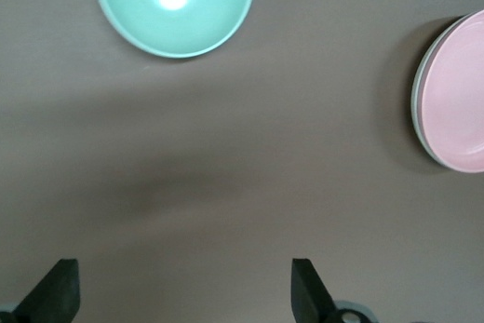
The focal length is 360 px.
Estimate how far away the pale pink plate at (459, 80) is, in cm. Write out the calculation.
Physical span ~ 17.9 cm
Opposite edges: (457, 21), (457, 169)
Span in pixels = 169 - 21 = 148 px
Depth = focal length * physical span / span in pixels = 360 * 17.9 / 148 = 43.5 cm
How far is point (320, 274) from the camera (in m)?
0.46
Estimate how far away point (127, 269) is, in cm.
40.6
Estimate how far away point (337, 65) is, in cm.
40.9
